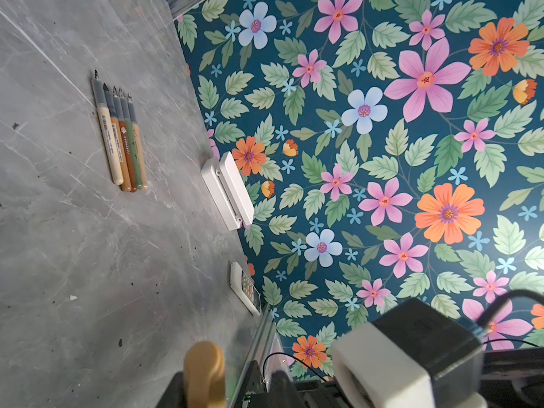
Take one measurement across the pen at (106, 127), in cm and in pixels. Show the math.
Actual size: about 11.8 cm
Endpoints: (94, 76), (120, 184)
Apparent size = sqrt((120 - 94)^2 + (184 - 76)^2) = 111 px
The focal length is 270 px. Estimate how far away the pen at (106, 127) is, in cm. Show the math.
Distance from the camera = focal length * actual size / apparent size = 270 * 11.8 / 111 = 28.7 cm
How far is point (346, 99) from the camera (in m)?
0.583
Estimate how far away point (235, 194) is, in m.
0.538
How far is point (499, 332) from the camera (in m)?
0.570
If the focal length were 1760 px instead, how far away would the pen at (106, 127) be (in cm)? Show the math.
Distance from the camera = focal length * actual size / apparent size = 1760 * 11.8 / 111 = 187.1 cm
